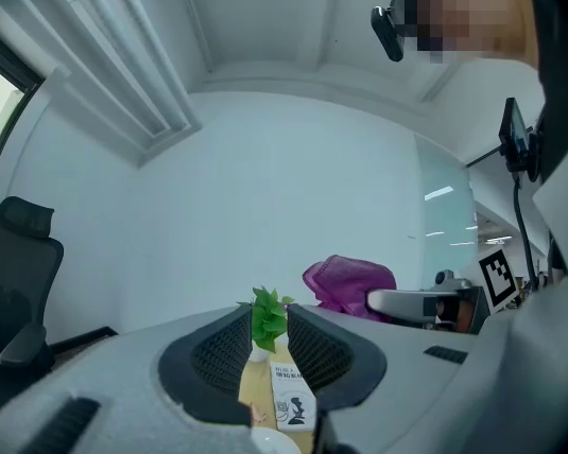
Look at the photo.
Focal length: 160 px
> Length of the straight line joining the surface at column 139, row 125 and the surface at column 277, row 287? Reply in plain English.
Close to 71.5 inches.
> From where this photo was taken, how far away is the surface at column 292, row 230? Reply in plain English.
41.8 inches from the camera.
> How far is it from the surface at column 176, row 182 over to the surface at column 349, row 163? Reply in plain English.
Around 53.7 inches.
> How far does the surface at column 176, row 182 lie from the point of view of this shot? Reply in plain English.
I'd estimate 42.6 inches.
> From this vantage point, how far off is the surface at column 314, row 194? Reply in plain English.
It's roughly 43.6 inches from the lens.
